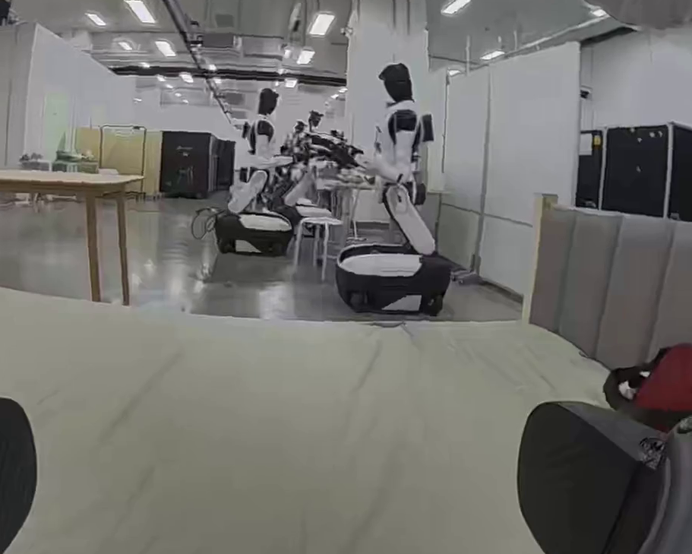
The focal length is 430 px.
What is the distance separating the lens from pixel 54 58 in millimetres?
5421

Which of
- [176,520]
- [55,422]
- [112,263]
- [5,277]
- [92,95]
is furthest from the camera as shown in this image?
[92,95]

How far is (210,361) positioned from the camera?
0.828 meters

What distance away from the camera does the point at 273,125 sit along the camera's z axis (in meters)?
3.626

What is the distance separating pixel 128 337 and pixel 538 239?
1100 mm

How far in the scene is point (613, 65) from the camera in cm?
636.5

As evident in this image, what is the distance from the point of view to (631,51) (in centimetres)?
582.4

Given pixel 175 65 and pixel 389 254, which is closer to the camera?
pixel 389 254

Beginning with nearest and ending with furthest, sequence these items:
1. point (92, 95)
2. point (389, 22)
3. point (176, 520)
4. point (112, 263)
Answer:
point (176, 520), point (112, 263), point (389, 22), point (92, 95)

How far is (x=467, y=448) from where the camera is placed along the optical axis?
0.625 m

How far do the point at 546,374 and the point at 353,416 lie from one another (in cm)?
45.0

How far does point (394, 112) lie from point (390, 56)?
3729mm

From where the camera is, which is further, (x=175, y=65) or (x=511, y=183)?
(x=175, y=65)

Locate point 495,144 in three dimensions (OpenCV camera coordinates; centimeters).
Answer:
(119.3, -98.2, 315.2)

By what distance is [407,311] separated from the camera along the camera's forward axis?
8.580ft

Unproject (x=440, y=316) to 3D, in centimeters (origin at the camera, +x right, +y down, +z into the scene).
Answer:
(58.0, 25.1, 264.2)

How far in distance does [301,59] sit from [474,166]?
212.55 inches

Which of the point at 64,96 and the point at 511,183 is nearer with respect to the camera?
the point at 511,183

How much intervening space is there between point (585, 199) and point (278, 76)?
18.903 ft

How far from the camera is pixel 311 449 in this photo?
60.1cm

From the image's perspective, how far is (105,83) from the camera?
667.0cm

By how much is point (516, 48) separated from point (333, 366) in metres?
8.828

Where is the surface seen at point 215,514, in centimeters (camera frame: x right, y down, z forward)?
(-13.8, 28.1, 44.2)
